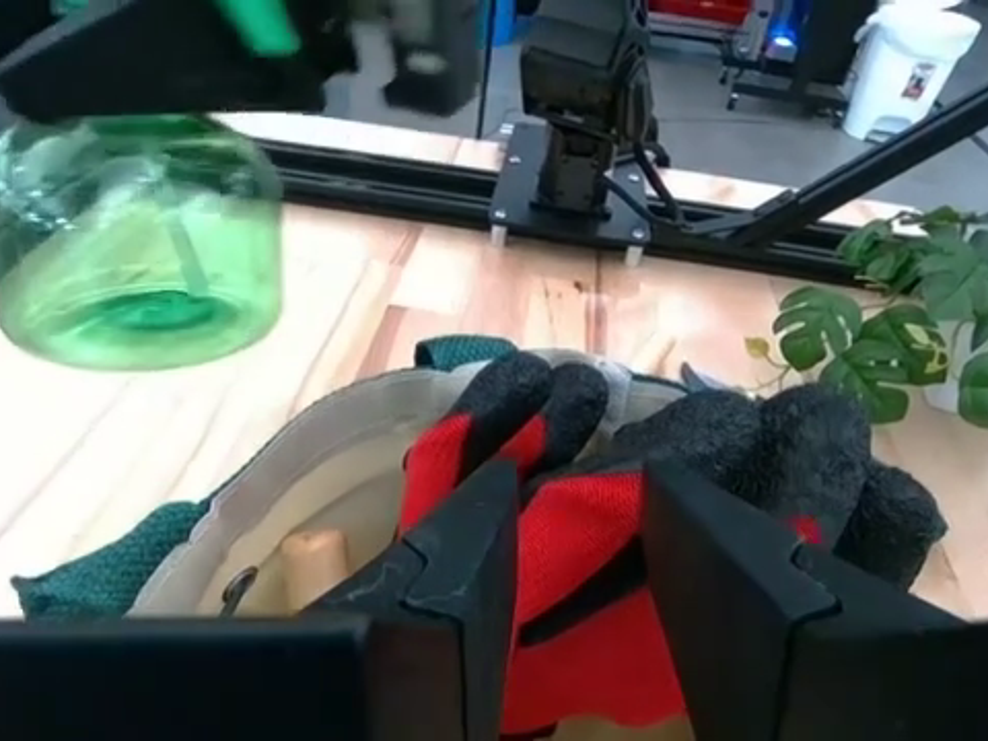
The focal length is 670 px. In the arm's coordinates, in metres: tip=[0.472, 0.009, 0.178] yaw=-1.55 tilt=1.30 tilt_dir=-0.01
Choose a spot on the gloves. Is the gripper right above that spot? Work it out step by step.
Gloves: at (577, 523)
Going straight down, the gripper lands at: (572, 539)
Gap right in the picture ≈ 0.001 m
Gap up in the picture ≈ 0.002 m
Picture right, in the arm's axes = (cos(yaw), sin(yaw)) = (cos(-1.55), sin(-1.55)) = (0.021, -1.000)
Picture up, in the arm's axes = (-sin(yaw), cos(yaw)) = (1.000, 0.021)
Move = gap right · picture right + gap up · picture up = 0.001 · (0.021, -1.000) + 0.002 · (1.000, 0.021) = (0.002, -0.001) m
Target = tip + move = (0.472, 0.009) + (0.002, -0.001) = (0.474, 0.008) m
Length of the move = √(0.002² + (-0.001)²) = 0.002 m
Lined up (within 0.02 m)? 0.002 < 0.02, so yes
